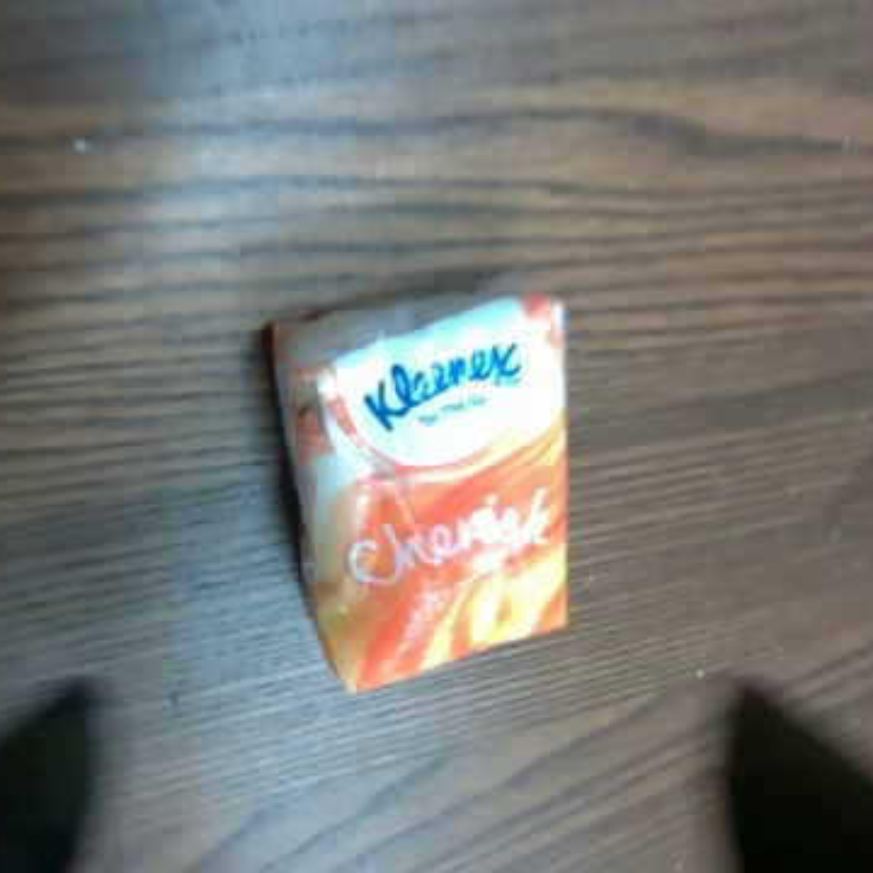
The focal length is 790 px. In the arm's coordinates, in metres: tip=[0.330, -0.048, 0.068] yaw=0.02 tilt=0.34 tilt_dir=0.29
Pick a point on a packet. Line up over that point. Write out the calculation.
Packet: at (425, 379)
Where the gripper would land: (297, 520)
Error right in the image ≈ 0.022 m
Error up in the image ≈ 0.028 m
Image right, in the arm's axes = (cos(yaw), sin(yaw)) = (cos(0.02), sin(0.02)) = (1.000, 0.020)
Image up, in the arm's axes = (-sin(yaw), cos(yaw)) = (-0.020, 1.000)
Move = error right × image right + error up × image up = 0.022 × (1.000, 0.020) + 0.028 × (-0.020, 1.000) = (0.021, 0.028) m
Goal = tip + move = (0.330, -0.048) + (0.021, 0.028) = (0.351, -0.020) m
Length of the move = √(0.021² + 0.028²) = 0.035 m
Lined up to begin with (within 0.02 m)? 0.035 ≥ 0.02, so no
